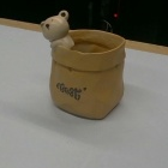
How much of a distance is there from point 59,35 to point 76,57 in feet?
0.094

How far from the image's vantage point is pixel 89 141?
9.92 inches

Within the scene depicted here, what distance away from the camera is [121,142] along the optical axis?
0.816 ft

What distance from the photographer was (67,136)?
0.259m

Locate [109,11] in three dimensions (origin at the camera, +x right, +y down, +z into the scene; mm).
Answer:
(202, -559, 2044)

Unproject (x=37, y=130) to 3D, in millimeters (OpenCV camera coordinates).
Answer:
(-47, 48, 270)

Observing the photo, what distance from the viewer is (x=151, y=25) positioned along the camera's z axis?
5.489 feet

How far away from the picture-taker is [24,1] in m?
1.578

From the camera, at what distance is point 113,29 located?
2029 millimetres

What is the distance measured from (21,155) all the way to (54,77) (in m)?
0.089

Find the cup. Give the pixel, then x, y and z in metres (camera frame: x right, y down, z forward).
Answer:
(88,76), at (0.004, -0.007, 0.254)

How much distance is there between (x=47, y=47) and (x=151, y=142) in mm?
297

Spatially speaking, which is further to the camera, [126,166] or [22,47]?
[22,47]

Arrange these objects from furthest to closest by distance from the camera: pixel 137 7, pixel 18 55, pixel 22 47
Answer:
pixel 137 7
pixel 22 47
pixel 18 55

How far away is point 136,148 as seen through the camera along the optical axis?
240mm

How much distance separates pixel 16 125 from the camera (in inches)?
10.95

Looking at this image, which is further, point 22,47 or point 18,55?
point 22,47

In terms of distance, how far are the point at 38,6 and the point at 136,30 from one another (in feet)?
2.193
